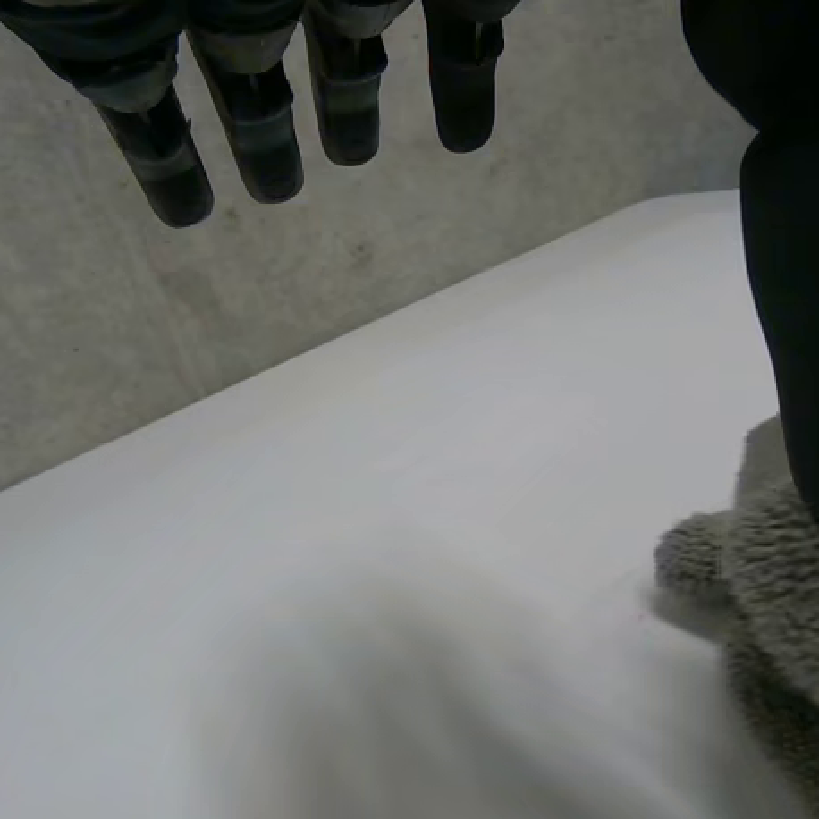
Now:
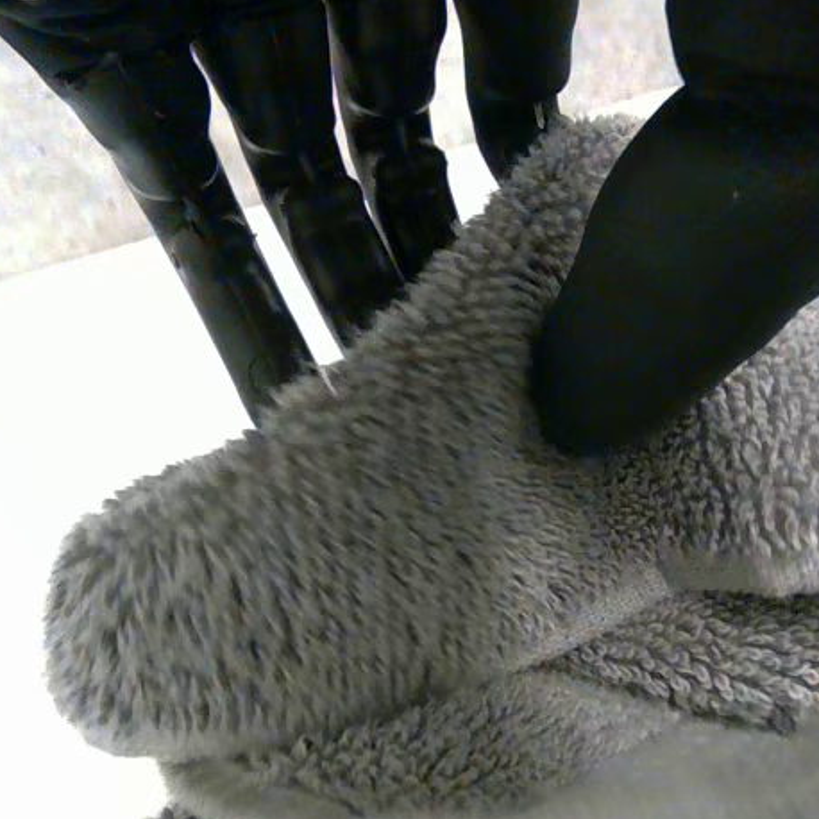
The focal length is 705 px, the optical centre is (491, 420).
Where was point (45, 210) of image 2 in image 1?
[81, 399]
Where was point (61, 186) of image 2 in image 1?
[94, 377]
